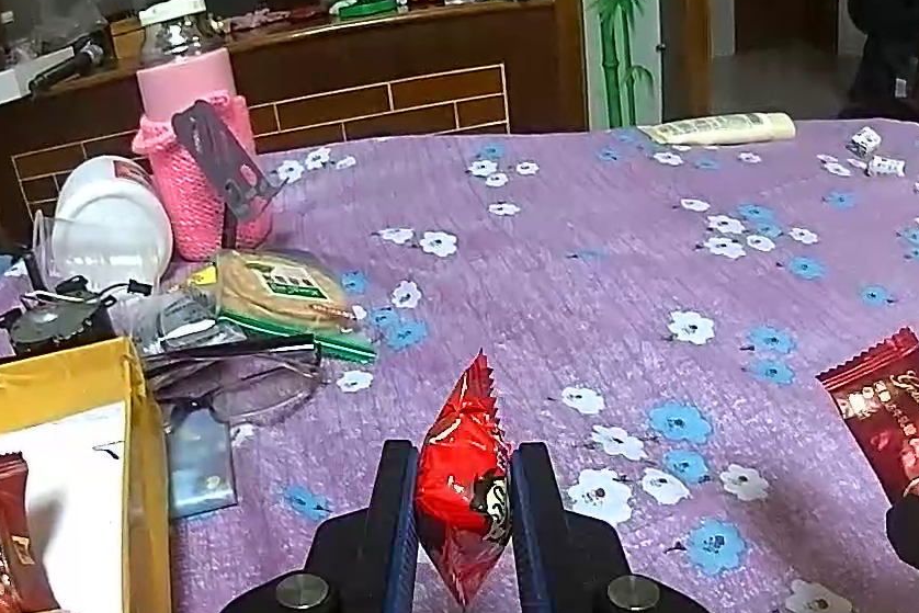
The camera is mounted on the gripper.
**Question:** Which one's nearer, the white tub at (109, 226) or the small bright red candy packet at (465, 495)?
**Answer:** The small bright red candy packet

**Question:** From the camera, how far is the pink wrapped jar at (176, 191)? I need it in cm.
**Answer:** About 43.5 cm

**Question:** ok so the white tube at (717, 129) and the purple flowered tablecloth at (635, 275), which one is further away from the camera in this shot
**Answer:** The white tube

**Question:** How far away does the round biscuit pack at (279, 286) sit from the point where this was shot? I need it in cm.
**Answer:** About 35.5 cm

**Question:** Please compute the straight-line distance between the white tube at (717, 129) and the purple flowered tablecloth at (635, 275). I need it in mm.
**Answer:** About 264 mm

